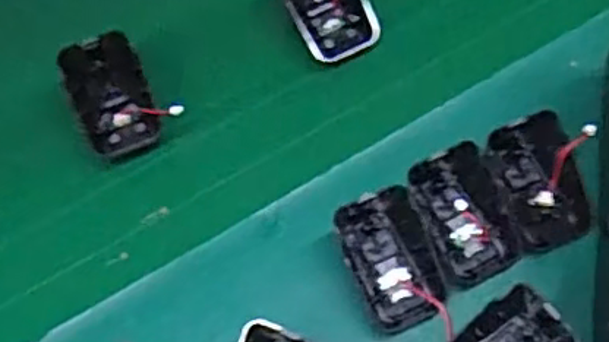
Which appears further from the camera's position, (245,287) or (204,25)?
(204,25)

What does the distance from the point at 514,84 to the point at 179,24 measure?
21.5 cm

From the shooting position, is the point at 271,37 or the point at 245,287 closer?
the point at 245,287

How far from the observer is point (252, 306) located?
43.5 cm

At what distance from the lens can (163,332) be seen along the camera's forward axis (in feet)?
1.417

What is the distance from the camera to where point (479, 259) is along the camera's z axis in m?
0.440

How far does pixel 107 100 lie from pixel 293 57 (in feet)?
0.383

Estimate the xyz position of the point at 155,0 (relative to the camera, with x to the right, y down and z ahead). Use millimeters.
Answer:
(-96, -111, 545)

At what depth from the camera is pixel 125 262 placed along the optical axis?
46.1cm

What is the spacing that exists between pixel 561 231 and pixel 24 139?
0.315 m

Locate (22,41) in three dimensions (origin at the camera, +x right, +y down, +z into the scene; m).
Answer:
(-0.176, -0.081, 0.527)

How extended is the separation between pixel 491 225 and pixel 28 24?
1.041 ft

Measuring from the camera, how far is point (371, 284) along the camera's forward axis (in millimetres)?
431

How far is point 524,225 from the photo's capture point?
17.27 inches

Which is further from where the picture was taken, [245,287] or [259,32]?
[259,32]

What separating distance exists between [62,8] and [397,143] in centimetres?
23.7

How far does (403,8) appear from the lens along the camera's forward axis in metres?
0.525

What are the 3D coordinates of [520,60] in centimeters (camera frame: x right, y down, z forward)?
(13.4, -6.8, 50.7)

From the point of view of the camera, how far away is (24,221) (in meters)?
0.480

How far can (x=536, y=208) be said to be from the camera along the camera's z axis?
0.438m

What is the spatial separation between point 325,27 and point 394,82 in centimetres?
5.5
